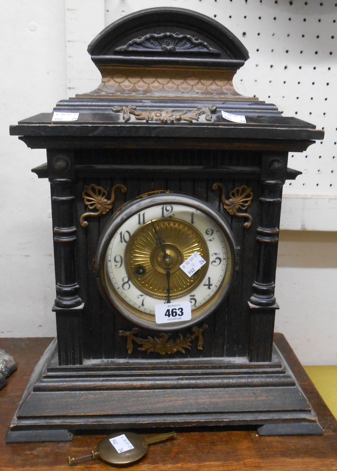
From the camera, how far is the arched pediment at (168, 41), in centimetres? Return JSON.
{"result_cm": 65.3}
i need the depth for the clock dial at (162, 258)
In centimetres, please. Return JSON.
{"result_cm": 64.2}
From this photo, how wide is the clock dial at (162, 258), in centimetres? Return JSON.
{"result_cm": 14.6}
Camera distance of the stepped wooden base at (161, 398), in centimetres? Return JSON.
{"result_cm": 64.1}
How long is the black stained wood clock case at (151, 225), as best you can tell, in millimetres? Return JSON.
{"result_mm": 434}
